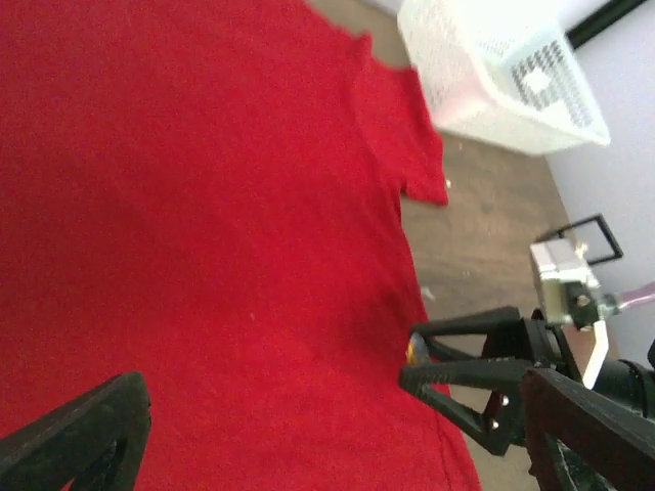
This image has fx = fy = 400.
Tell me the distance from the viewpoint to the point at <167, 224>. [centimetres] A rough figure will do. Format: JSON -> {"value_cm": 28}
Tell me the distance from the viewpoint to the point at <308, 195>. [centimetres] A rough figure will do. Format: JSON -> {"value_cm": 36}
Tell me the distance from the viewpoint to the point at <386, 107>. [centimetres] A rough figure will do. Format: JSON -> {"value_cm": 48}
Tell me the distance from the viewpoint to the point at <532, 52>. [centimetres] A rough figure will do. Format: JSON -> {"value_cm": 71}
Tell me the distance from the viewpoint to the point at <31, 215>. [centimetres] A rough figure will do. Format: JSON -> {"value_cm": 23}
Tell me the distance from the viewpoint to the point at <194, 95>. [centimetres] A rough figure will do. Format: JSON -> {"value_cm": 33}
